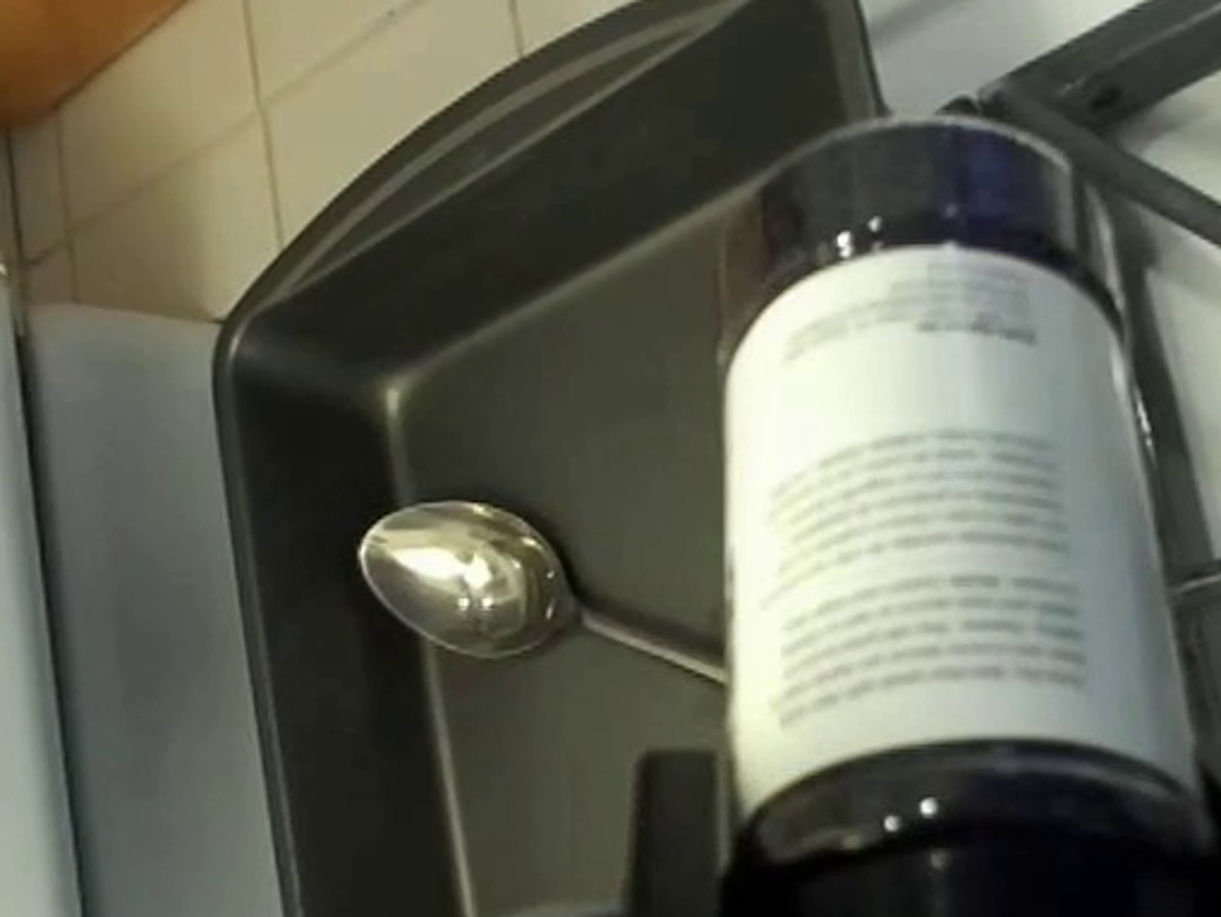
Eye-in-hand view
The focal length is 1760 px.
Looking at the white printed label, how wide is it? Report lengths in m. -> roughly 0.039 m
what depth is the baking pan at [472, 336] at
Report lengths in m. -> roughly 0.485 m
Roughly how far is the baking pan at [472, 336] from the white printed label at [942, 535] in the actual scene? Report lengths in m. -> roughly 0.348 m
